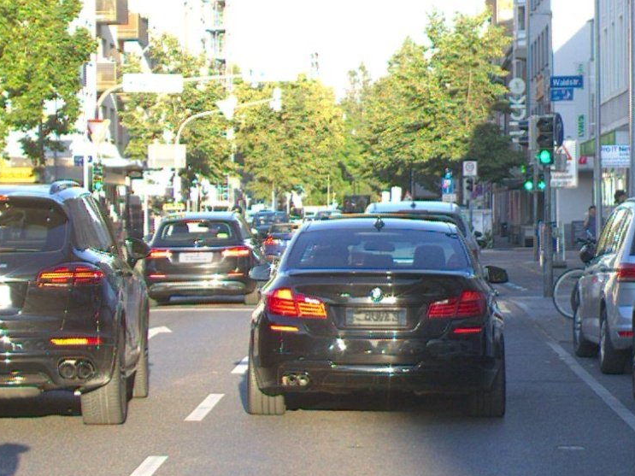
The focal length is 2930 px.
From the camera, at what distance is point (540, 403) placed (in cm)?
2317

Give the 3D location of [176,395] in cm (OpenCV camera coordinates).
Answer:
(-114, 127, 2382)

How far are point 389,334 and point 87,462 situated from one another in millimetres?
3149

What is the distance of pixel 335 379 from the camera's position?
2050 centimetres

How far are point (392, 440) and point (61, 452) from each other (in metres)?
2.37

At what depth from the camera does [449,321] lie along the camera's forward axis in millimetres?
20434

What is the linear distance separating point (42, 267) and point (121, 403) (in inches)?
48.2

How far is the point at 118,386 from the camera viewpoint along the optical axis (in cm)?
1986

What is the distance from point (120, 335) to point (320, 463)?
2412 millimetres

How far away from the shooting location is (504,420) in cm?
2116

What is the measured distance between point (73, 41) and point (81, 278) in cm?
5041

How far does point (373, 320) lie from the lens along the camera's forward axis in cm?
2059

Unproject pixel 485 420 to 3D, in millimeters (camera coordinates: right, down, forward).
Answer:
(1215, 1318, 21184)

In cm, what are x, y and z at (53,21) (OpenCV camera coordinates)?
(-628, -511, 7001)

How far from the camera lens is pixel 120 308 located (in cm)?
1983

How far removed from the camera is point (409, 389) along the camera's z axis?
66.9 feet

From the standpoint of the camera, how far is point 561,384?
26054mm
